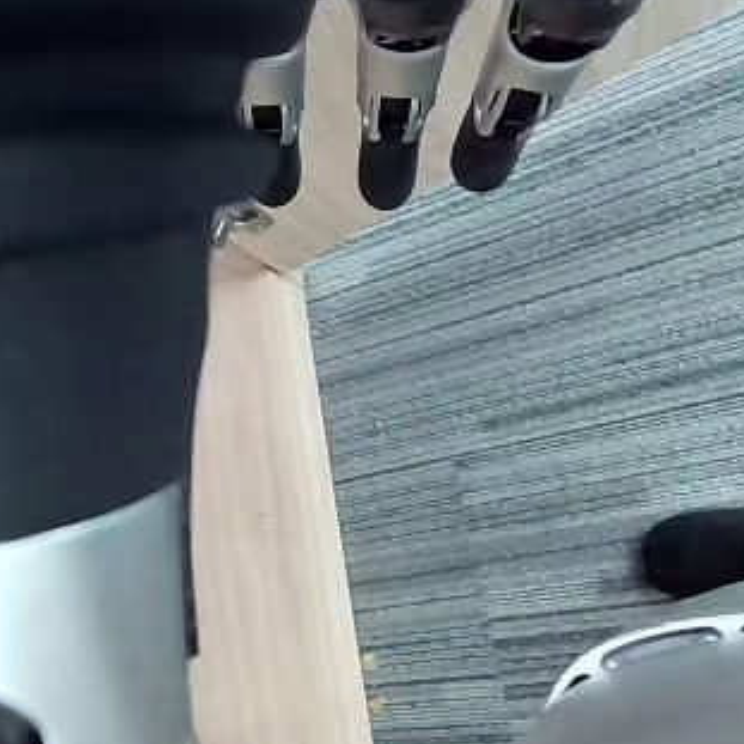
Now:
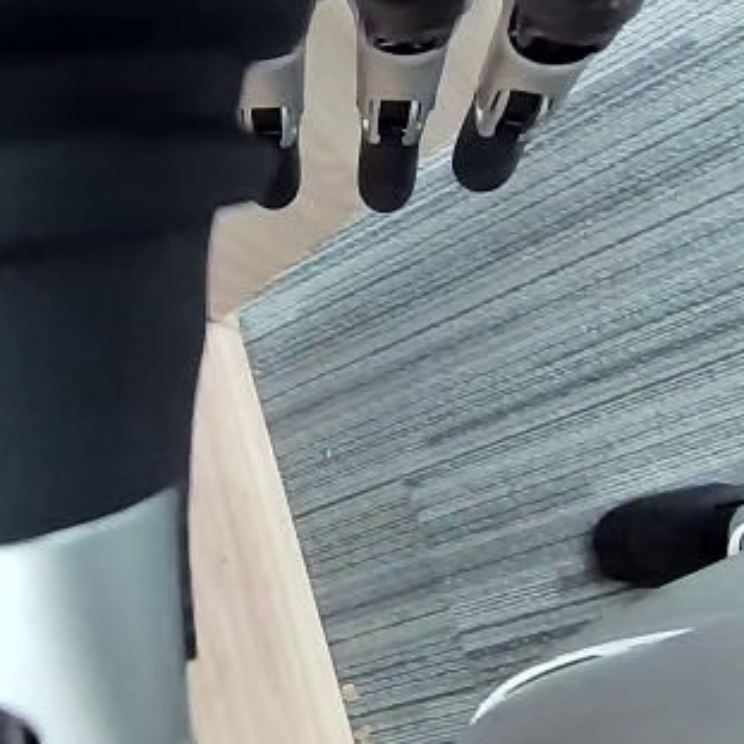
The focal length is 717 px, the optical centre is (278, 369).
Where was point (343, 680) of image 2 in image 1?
[364, 649]
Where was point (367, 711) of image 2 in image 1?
[384, 683]
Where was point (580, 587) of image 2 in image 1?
[620, 592]
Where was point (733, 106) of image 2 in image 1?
out of view
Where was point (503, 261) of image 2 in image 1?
[589, 250]
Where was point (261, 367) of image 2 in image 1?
[321, 327]
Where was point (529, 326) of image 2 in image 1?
[606, 320]
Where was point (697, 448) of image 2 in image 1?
out of view
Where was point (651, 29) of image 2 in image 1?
out of view
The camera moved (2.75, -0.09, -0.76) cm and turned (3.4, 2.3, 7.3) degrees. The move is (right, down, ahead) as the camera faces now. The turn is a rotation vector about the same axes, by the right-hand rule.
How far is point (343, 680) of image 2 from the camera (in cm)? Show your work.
Same point in image 1: (364, 649)
Lens distortion: small
Corrected for the turn = (364, 649) rotated by (-3.4, -2.3, -7.3) degrees = (375, 686)
Parallax in x = 375 − 343 = 32 px
Pixels from centre = 375 − 278 = 97 px
Depth = (focal length × move right − pixels from centre × move ahead) ÷ parallax = (717 × 2.75 − 97 × (-0.76)) ÷ 32 = (1971.75 − (-73.72)) ÷ 32 = 2045.47 ÷ 32 = 63.9 cm
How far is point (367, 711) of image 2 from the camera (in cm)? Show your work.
Same point in image 1: (384, 683)
Lens distortion: small
Corrected for the turn = (384, 683) rotated by (-3.4, -2.3, -7.3) degrees = (400, 718)
Parallax in x = 400 − 367 = 33 px
Pixels from centre = 400 − 278 = 122 px
Depth = (focal length × move right − pixels from centre × move ahead) ÷ parallax = (717 × 2.75 − 122 × (-0.76)) ÷ 33 = (1971.75 − (-92.72)) ÷ 33 = 2064.47 ÷ 33 = 62.6 cm
